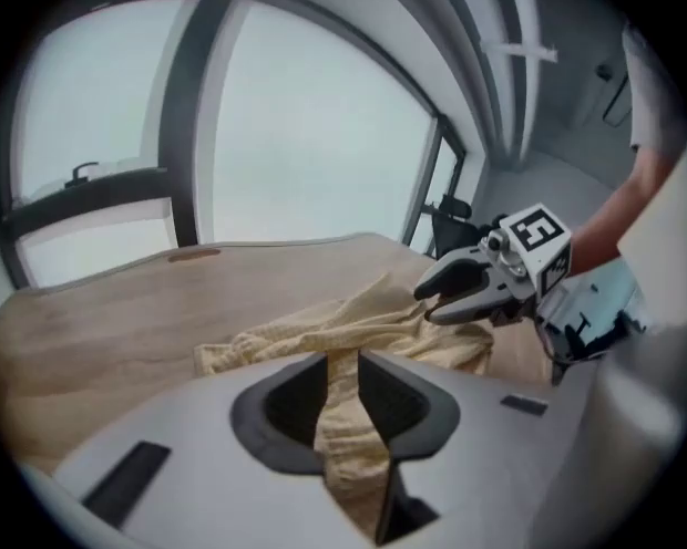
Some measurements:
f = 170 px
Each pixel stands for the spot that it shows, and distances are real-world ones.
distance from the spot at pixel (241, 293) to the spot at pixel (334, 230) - 85.5cm
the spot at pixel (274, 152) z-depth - 58.2cm
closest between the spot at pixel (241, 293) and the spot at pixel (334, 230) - the spot at pixel (241, 293)
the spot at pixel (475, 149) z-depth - 135.2cm
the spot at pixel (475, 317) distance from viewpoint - 15.7cm
